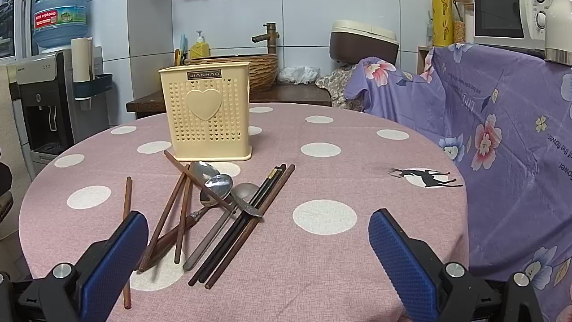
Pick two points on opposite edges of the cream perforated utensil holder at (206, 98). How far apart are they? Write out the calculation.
Physical size ≈ 13.3 cm
Opposite edges: (167, 112), (248, 110)
Size in the image = √((248 - 167)² + (112 - 110)²) = 81 px
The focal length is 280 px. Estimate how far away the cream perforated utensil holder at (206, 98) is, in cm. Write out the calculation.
Distance = focal length · physical size / size in the image = 280 · 13.3 / 81 = 46.0 cm
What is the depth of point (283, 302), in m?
0.182
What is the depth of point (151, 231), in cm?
27.1
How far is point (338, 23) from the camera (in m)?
1.073
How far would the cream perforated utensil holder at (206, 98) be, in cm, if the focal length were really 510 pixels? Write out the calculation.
Distance = focal length · physical size / size in the image = 510 · 13.3 / 81 = 83.7 cm
